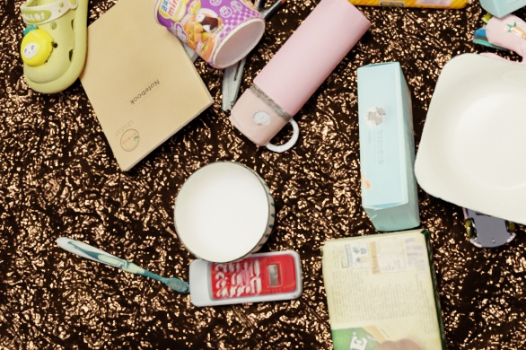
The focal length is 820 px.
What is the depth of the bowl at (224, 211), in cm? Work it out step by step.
Edge pixels: (224, 161), (224, 262)
Real size across the view ≈ 11.8 cm
Size in the image = 262 - 161 = 101 px
Depth = focal length · real size / size in the image = 820 · 11.8 / 101 = 95.8 cm
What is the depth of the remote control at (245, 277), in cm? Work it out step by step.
Edge pixels: (189, 283), (302, 273)
Real size across the view ≈ 13.3 cm
Size in the image = √((302 - 189)² + (283 - 273)²) = 113 px
Depth = focal length · real size / size in the image = 820 · 13.3 / 113 = 96.5 cm
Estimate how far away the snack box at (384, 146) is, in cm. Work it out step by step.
Edge pixels: (380, 62), (392, 231)
Real size across the view ≈ 18.7 cm
Size in the image = √((392 - 380)² + (231 - 62)²) = 169 px
Depth = focal length · real size / size in the image = 820 · 18.7 / 169 = 90.7 cm
